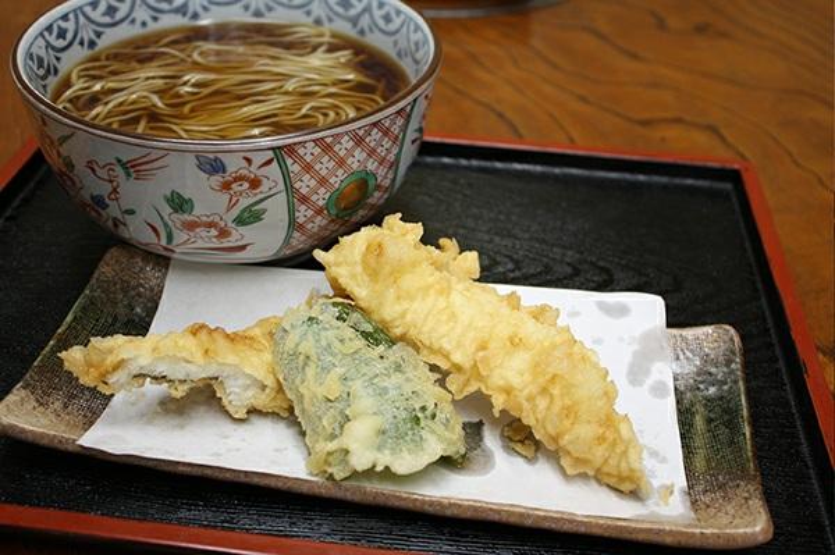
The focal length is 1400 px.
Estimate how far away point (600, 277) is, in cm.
53.3
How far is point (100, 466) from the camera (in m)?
0.430
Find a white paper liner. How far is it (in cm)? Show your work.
Position in the image: (500, 469)
Edge pixels: (120, 394), (675, 419)
Size in the image = sqrt((675 - 120)**2 + (419 - 394)**2) = 556 px
Real size ~ 17.5 cm
Distance = focal length * real size / size in the image = 1400 * 17.5 / 556 = 44.1 cm
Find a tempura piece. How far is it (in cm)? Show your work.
Position in the image: (490, 345)
Edge pixels: (345, 237), (643, 470)
Size in the image = sqrt((643 - 345)**2 + (470 - 237)**2) = 378 px
Real size ~ 12.0 cm
Distance = focal length * real size / size in the image = 1400 * 12.0 / 378 = 44.4 cm
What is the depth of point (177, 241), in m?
0.492
